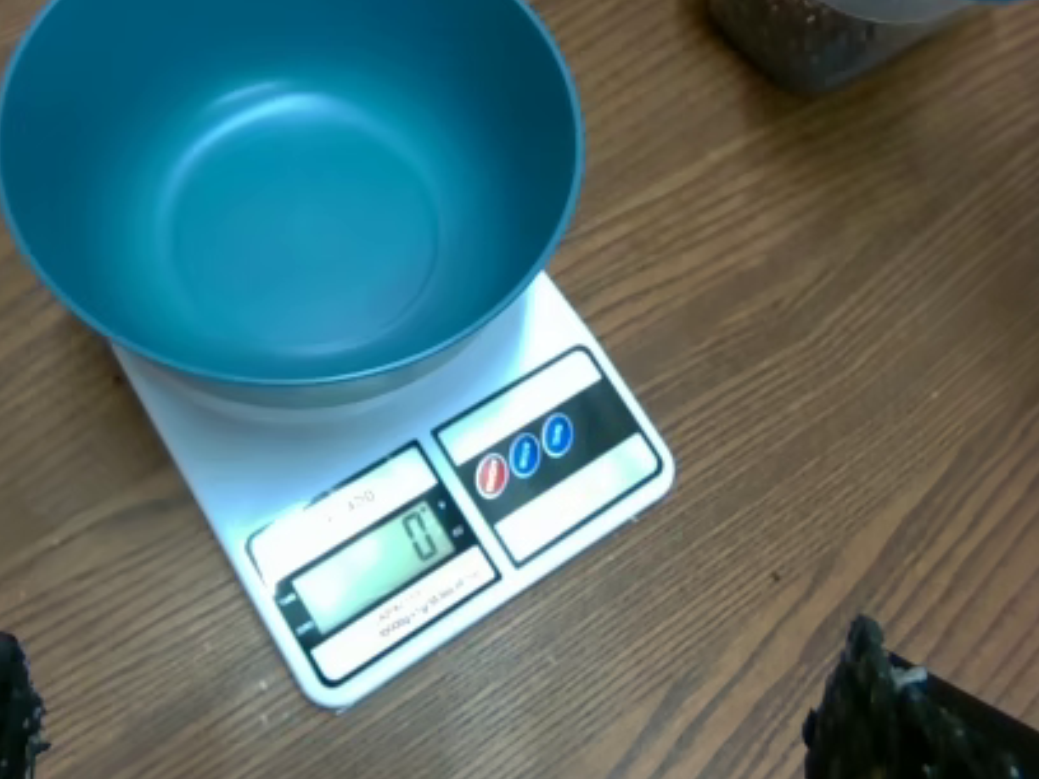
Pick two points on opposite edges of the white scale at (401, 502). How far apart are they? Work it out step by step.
Real span: about 14.9 cm
Opposite edges: (219, 536), (583, 326)
Span in the image = sqrt((583 - 219)^2 + (536 - 326)^2) = 420 px
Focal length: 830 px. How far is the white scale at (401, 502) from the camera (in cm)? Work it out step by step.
Distance from the camera = focal length * real span / span in the image = 830 * 14.9 / 420 = 29.4 cm
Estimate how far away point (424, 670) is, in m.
0.279
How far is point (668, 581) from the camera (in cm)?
29.8
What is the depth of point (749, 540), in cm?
30.7
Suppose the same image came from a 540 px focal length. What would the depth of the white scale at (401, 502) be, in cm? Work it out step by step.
Distance from the camera = focal length * real span / span in the image = 540 * 14.9 / 420 = 19.2 cm
